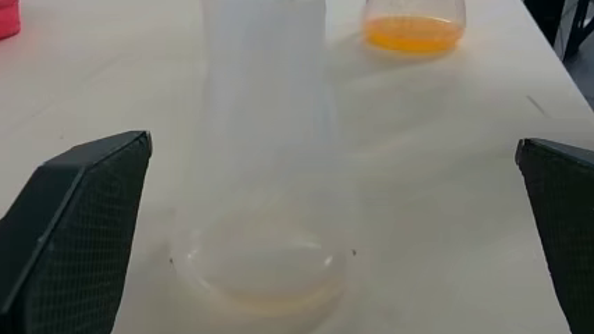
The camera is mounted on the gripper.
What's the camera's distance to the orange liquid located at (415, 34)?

From the viewpoint of this photo, the orange liquid located at (415, 34) is 49.0 cm away.

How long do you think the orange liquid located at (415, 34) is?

Taking its longest dimension, the orange liquid located at (415, 34) measures about 9.0 cm.

